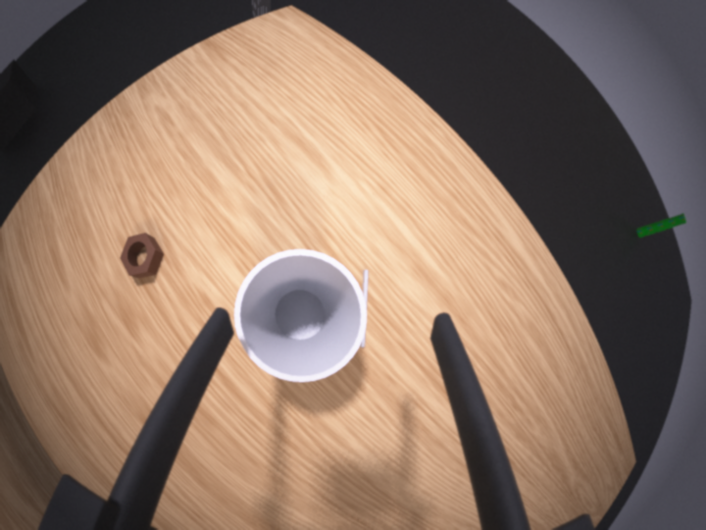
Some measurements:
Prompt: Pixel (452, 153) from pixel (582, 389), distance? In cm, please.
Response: About 41.9cm.

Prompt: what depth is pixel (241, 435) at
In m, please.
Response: Roughly 0.218m from the viewpoint.

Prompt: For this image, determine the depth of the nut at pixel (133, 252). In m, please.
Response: Around 0.217m.

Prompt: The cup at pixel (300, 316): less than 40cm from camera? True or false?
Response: true

